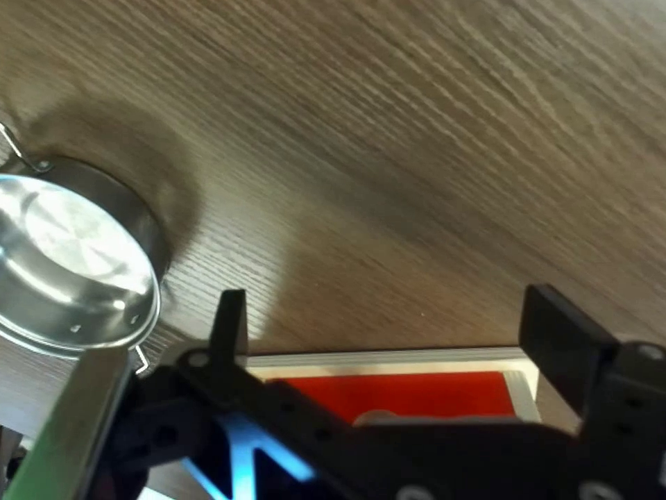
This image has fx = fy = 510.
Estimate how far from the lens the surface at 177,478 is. 35.1 centimeters.
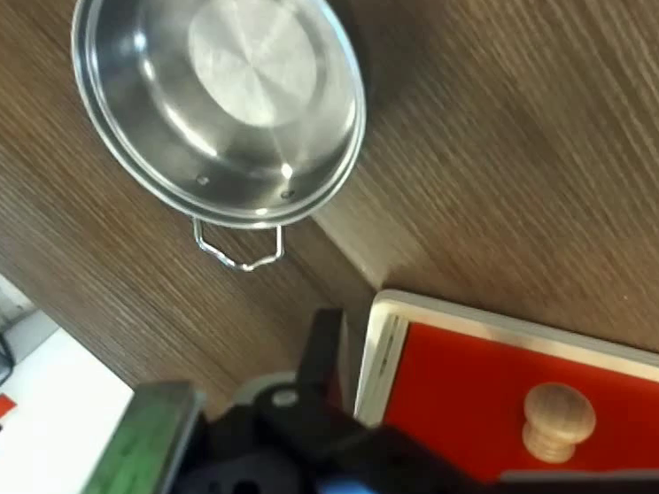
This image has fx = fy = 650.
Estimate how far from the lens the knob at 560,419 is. 20.5 centimeters.
